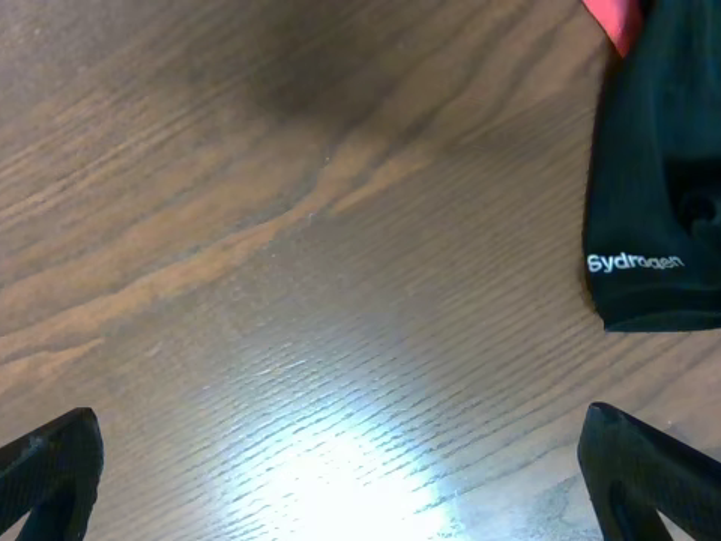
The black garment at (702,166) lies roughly 25 centimetres from the fingertips.
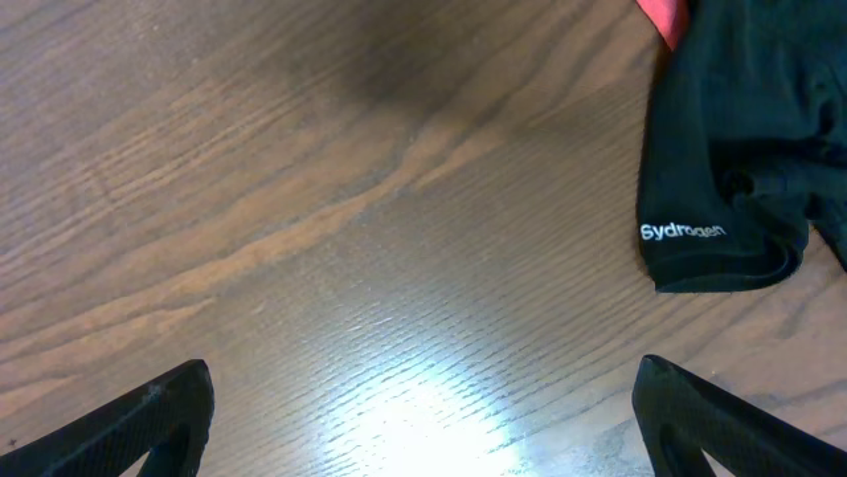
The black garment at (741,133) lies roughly 25 centimetres from the fingertips.
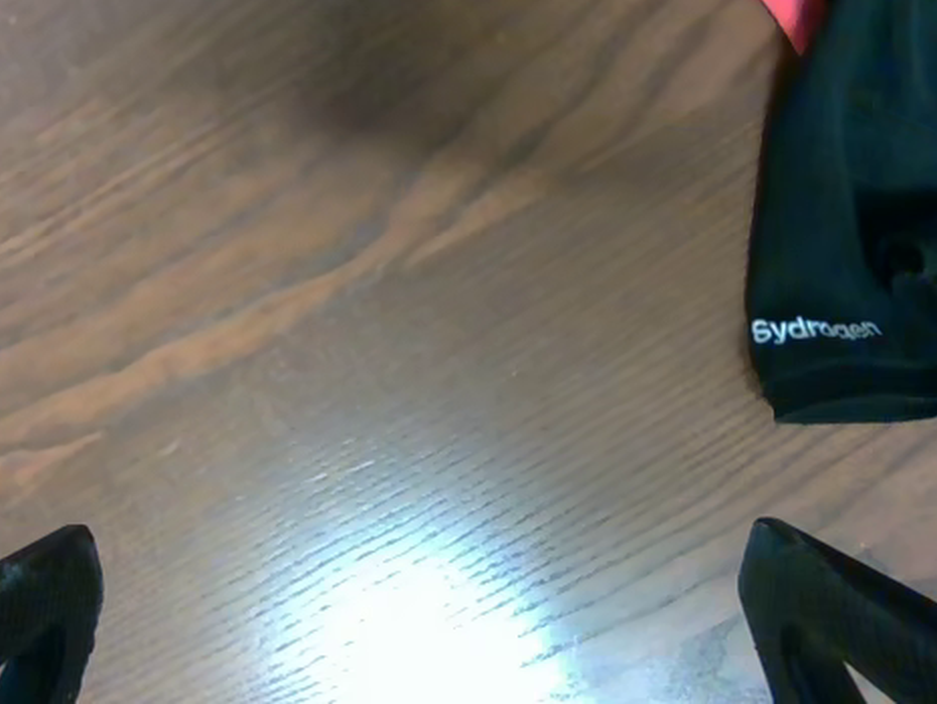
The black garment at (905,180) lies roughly 25 centimetres from the fingertips.
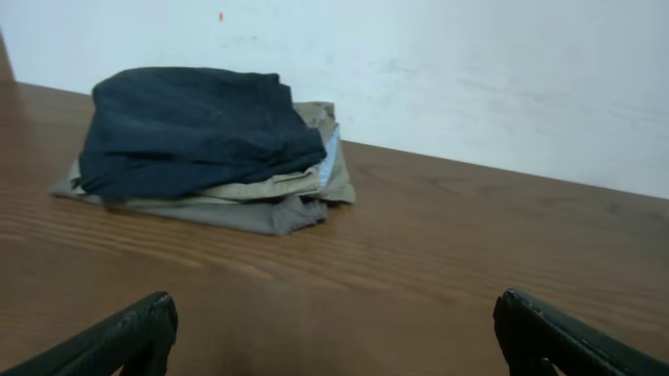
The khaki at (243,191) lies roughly 28 centimetres from the fingertips.
